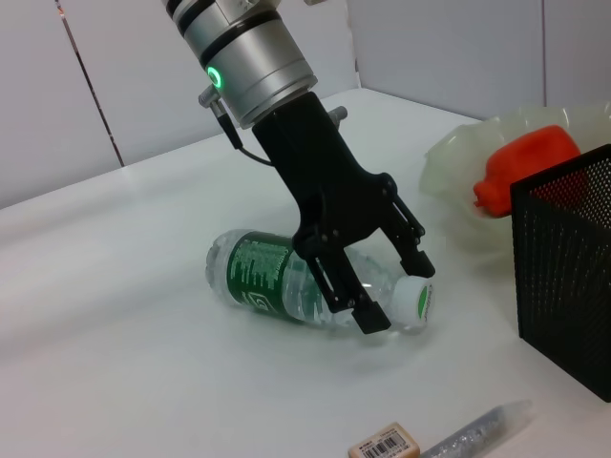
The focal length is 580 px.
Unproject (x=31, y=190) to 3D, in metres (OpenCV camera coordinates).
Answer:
(-0.396, -0.057, 0.824)

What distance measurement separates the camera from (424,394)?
0.348m

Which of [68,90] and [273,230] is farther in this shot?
[68,90]

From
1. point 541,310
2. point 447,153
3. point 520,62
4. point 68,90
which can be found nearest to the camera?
point 541,310

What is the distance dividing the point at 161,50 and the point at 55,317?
45.5 cm

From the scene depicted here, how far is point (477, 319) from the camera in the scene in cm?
39.8

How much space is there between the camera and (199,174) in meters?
0.766

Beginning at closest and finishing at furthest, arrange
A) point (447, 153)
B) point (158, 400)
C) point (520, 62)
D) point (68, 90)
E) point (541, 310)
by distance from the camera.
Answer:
1. point (541, 310)
2. point (158, 400)
3. point (447, 153)
4. point (520, 62)
5. point (68, 90)

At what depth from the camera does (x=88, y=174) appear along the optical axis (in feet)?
2.783

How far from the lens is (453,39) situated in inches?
27.91

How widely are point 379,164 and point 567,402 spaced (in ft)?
1.287

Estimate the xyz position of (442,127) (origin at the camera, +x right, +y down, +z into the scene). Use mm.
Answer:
(165, -130, 732)

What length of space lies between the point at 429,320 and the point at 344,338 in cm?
6.1

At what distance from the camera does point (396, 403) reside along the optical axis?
13.61 inches

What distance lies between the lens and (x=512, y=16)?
0.611 meters

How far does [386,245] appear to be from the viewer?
50.9 centimetres

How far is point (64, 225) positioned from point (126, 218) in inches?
3.23

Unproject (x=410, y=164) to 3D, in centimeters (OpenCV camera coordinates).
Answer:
(11.1, -7.4, 65.1)

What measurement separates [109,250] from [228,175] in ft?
0.623

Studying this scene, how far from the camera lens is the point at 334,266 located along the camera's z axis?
1.087 ft

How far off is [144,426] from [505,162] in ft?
1.128

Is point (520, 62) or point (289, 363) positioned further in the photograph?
point (520, 62)
